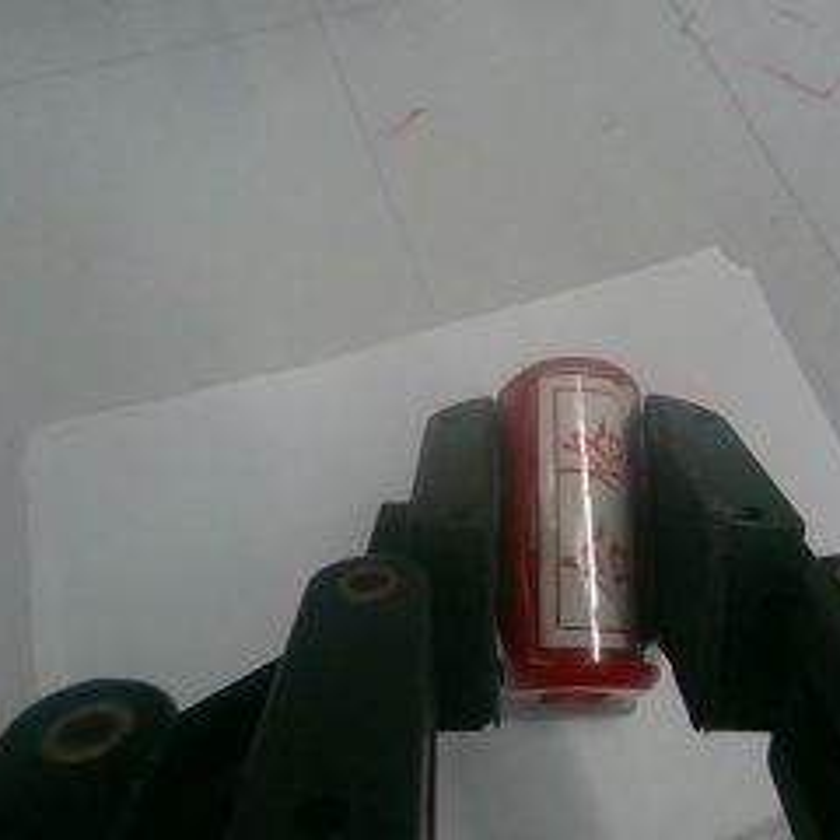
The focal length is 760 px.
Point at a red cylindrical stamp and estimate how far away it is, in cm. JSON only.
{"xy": [568, 404], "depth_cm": 10.5}
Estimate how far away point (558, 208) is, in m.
0.175
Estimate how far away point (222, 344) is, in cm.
15.7
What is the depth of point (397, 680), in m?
0.059
